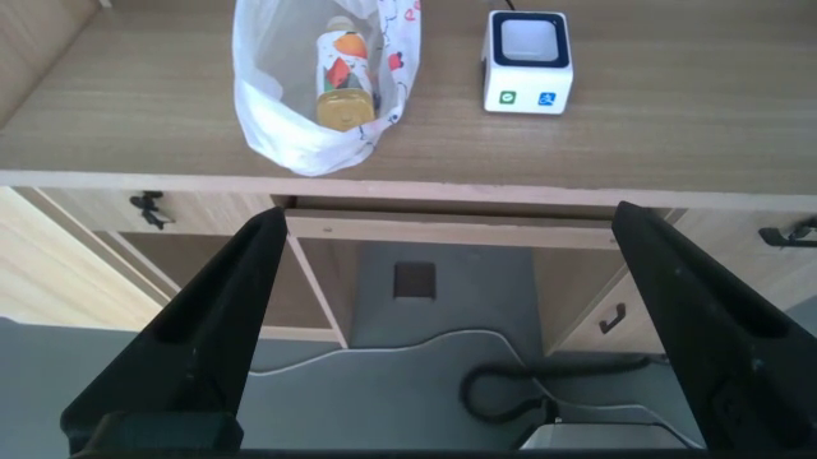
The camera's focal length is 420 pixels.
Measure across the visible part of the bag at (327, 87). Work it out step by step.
Physical span ≈ 18.2 cm
Edges: (235, 87), (411, 87)
Apparent span = 411 - 235 = 176 px
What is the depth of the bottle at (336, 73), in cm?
46.1
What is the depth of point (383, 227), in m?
0.56
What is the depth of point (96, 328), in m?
1.07
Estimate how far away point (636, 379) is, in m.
1.04
